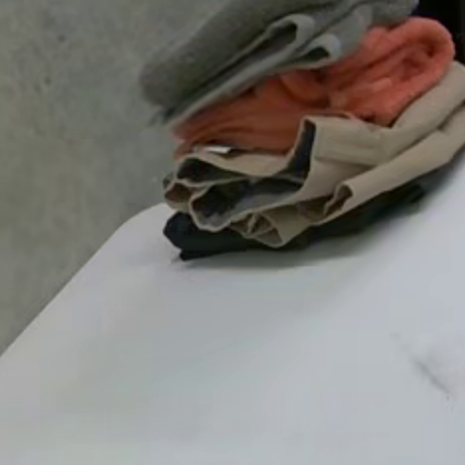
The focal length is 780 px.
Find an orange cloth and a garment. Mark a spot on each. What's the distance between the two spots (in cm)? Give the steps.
Orange cloth: pixel (398, 64), depth ≈ 63.4 cm
Garment: pixel (195, 243), depth ≈ 74.4 cm
Difference across the image ≈ 21.4 cm
Depth difference = 74.4 − 63.4 = 11.0 cm
Total distance = √(difference across the image² + depth difference²) = √(21.4² + 11.0²) = 24.1 cm
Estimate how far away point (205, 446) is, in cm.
49.8
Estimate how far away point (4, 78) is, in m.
0.943
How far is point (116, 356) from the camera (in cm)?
68.5
